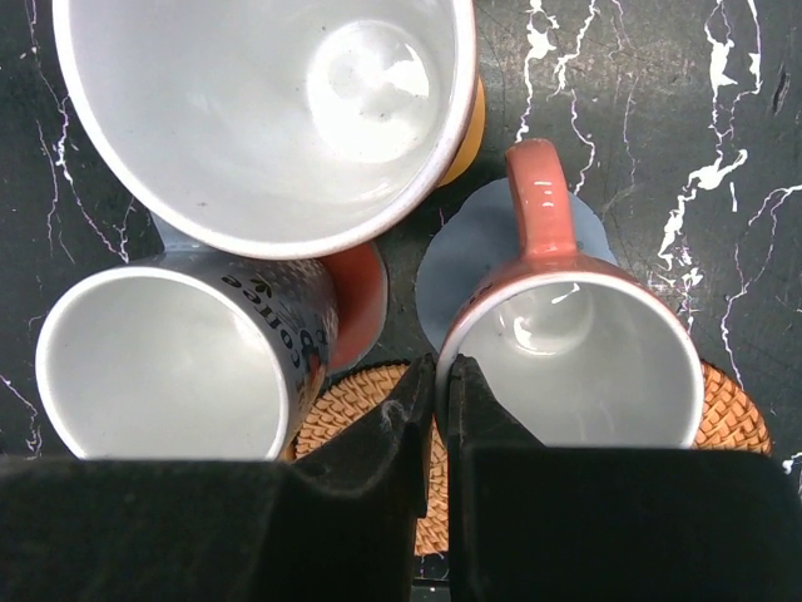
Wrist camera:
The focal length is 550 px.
gripper tip distance to the mug located at x=272, y=112 (cm):
9.3
the orange coaster located at x=733, y=429/the blue-grey coaster located at x=475, y=241 closer to jaws:
blue-grey coaster
